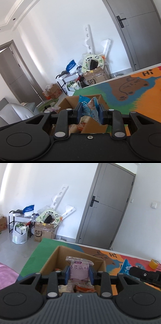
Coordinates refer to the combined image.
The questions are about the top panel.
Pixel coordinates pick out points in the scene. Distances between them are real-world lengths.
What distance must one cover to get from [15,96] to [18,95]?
291 mm

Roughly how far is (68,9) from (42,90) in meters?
2.17

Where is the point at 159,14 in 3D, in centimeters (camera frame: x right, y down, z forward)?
(127.7, -111.9, 102.7)

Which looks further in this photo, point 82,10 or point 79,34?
point 79,34

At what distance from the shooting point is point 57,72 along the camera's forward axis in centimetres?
243.4

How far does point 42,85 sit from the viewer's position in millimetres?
2736

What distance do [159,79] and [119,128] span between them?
0.38 metres

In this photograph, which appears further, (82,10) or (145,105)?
(82,10)

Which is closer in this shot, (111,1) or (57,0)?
(111,1)

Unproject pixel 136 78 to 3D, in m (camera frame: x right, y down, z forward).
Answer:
(0.253, -0.011, 0.416)

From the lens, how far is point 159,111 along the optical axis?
213 millimetres

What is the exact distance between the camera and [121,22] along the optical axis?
1.41 meters

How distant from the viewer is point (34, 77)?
8.538 feet

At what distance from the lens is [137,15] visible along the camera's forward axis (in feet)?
4.09

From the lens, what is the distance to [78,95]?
333mm

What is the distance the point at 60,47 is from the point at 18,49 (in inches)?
51.17

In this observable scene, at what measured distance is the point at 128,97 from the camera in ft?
1.14

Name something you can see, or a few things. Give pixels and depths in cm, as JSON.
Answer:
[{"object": "crumpled blue snack bag", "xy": [90, 107], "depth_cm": 13.0}, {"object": "cartoon mat", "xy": [141, 89], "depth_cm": 33.7}]
